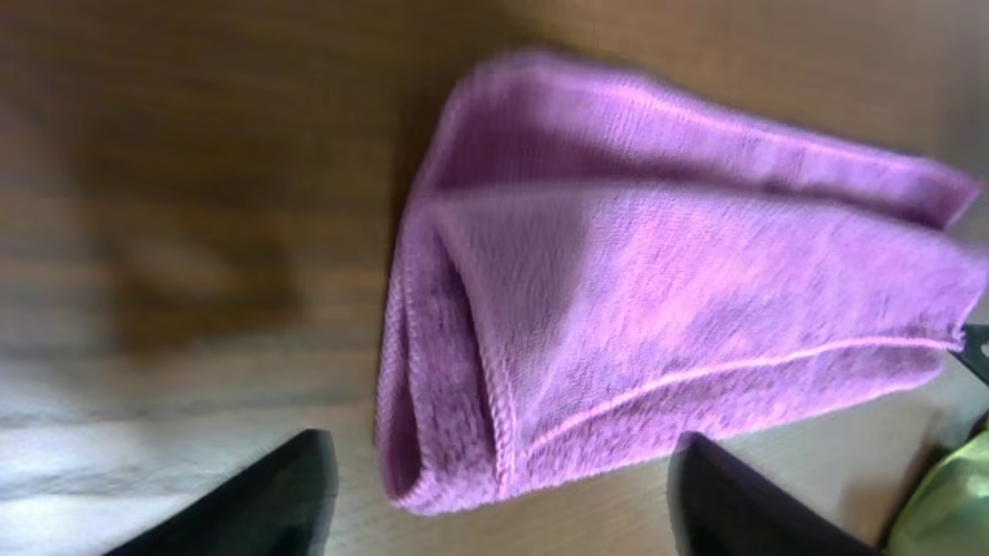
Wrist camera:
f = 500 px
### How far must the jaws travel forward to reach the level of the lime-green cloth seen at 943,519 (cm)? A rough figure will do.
16 cm more.

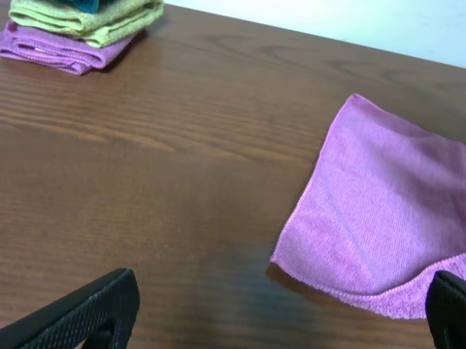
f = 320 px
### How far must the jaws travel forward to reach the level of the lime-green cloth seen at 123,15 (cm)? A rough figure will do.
36 cm more.

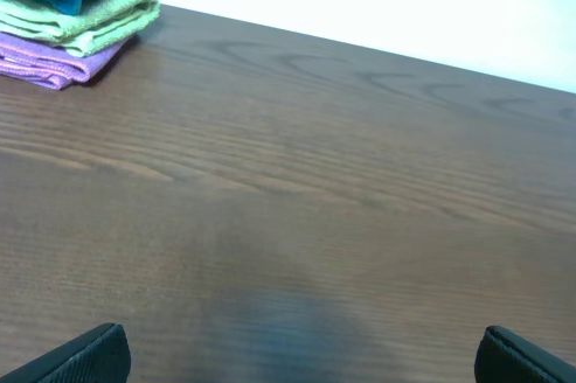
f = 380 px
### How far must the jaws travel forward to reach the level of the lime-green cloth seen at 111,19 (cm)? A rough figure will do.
36 cm more.

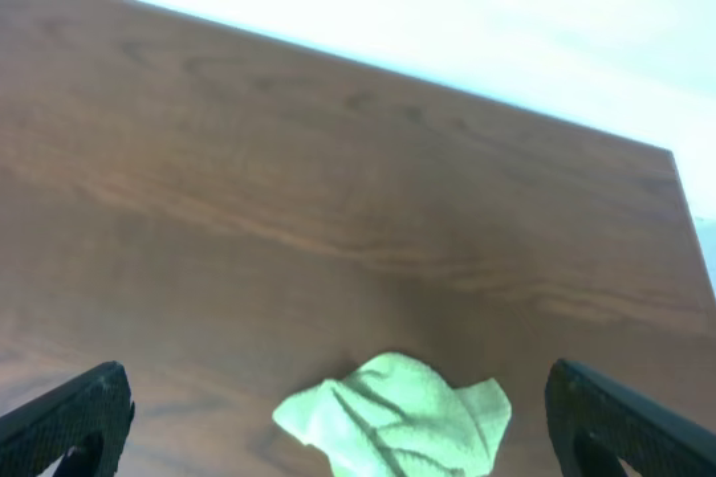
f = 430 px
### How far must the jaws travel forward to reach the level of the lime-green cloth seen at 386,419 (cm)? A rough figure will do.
22 cm more.

